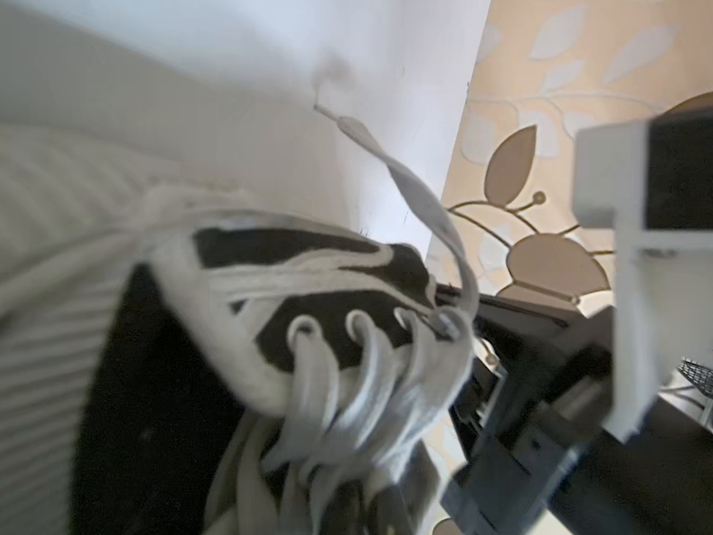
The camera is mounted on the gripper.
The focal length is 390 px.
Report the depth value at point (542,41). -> I'd say 51.3 centimeters.
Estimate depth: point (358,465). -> I'd say 9.2 centimeters.
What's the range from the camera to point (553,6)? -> It's 50.4 centimeters away.
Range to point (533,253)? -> 54.8 centimeters, roughly.
